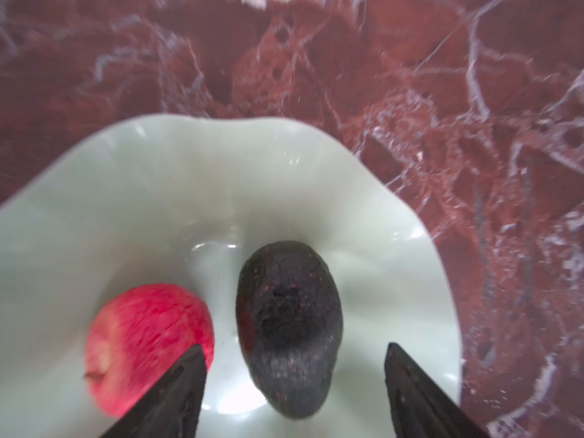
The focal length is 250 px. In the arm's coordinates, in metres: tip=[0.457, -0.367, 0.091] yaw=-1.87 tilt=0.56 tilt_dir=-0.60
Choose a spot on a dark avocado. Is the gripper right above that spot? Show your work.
Dark avocado: pixel (287, 303)
Where the gripper would land: (286, 343)
Offset right in the image ≈ 0.001 m
Offset up in the image ≈ 0.016 m
Image right, in the arm's axes = (cos(yaw), sin(yaw)) = (cos(-1.87), sin(-1.87)) = (-0.295, -0.956)
Image up, in the arm's axes = (-sin(yaw), cos(yaw)) = (0.956, -0.295)
Move = offset right × image right + offset up × image up = 0.001 × (-0.295, -0.956) + 0.016 × (0.956, -0.295) = (0.015, -0.006) m
Target = tip + move = (0.457, -0.367) + (0.015, -0.006) = (0.472, -0.373) m
Length of the move = √(0.015² + (-0.006)²) = 0.016 m
Lined up (within 0.02 m)? 0.016 < 0.02, so yes
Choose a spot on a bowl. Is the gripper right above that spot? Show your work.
Bowl: pixel (163, 199)
Where the gripper would land: (286, 343)
Offset right in the image ≈ -0.057 m
Offset up in the image ≈ 0.061 m
Image right, in the arm's axes = (cos(yaw), sin(yaw)) = (cos(-1.87), sin(-1.87)) = (-0.295, -0.956)
Image up, in the arm's axes = (-sin(yaw), cos(yaw)) = (0.956, -0.295)
Move = offset right × image right + offset up × image up = -0.057 × (-0.295, -0.956) + 0.061 × (0.956, -0.295) = (0.075, 0.036) m
Target = tip + move = (0.457, -0.367) + (0.075, 0.036) = (0.532, -0.331) m
Length of the move = √(0.075² + 0.036²) = 0.083 m
Lined up (within 0.02 m)? 0.083 ≥ 0.02, so no
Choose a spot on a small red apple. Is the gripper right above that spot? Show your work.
Small red apple: pixel (156, 320)
Where the gripper would land: (286, 343)
Offset right in the image ≈ -0.057 m
Offset up in the image ≈ 0.010 m
Image right, in the arm's axes = (cos(yaw), sin(yaw)) = (cos(-1.87), sin(-1.87)) = (-0.295, -0.956)
Image up, in the arm's axes = (-sin(yaw), cos(yaw)) = (0.956, -0.295)
Move = offset right × image right + offset up × image up = -0.057 × (-0.295, -0.956) + 0.010 × (0.956, -0.295) = (0.026, 0.052) m
Target = tip + move = (0.457, -0.367) + (0.026, 0.052) = (0.483, -0.315) m
Length of the move = √(0.026² + 0.052²) = 0.058 m
Lined up (within 0.02 m)? 0.058 ≥ 0.02, so no
